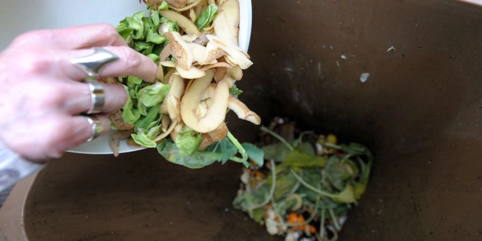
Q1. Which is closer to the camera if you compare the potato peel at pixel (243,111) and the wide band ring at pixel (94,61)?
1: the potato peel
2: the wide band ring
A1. 2

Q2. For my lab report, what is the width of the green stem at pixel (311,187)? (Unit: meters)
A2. 0.005 m

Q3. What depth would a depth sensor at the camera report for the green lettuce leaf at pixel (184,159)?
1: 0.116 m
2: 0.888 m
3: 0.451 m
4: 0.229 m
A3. 3

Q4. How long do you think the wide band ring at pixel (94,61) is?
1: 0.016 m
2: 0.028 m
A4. 2

